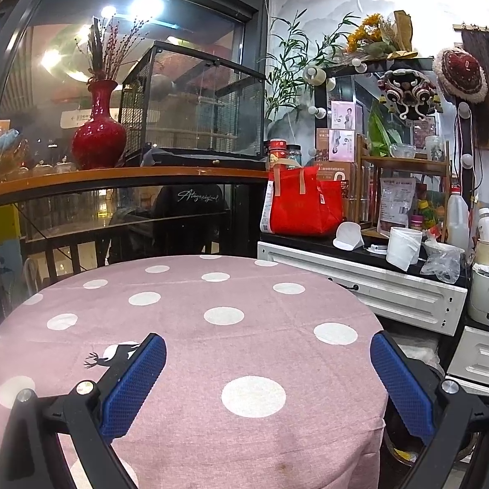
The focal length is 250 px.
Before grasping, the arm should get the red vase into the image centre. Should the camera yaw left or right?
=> Left.
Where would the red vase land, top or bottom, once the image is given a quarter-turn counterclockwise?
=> Bottom.
